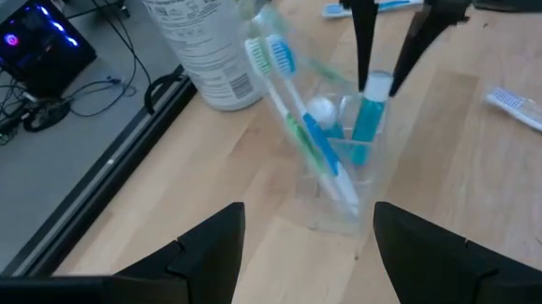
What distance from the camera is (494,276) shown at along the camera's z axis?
0.183 ft

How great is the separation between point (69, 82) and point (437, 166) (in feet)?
8.021

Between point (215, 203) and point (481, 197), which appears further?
point (215, 203)

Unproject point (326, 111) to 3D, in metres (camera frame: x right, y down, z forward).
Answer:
(0.046, -0.033, 0.253)

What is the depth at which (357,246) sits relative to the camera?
11.13 inches

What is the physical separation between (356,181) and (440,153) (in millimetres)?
92

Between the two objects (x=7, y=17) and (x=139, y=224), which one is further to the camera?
(x=7, y=17)

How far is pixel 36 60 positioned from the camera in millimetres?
1941

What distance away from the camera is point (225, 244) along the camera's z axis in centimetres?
8.2

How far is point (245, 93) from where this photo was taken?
0.392 m

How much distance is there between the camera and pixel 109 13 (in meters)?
2.484

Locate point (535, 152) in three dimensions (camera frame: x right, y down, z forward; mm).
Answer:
(258, 1, 285)

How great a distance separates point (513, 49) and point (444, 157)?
17.9cm

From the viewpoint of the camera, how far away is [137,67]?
2.008 meters

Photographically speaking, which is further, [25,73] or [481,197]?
[25,73]

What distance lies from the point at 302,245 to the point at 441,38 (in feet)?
1.062

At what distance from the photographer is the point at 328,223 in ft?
0.990

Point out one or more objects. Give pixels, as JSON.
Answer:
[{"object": "clear plastic cup", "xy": [337, 166]}]
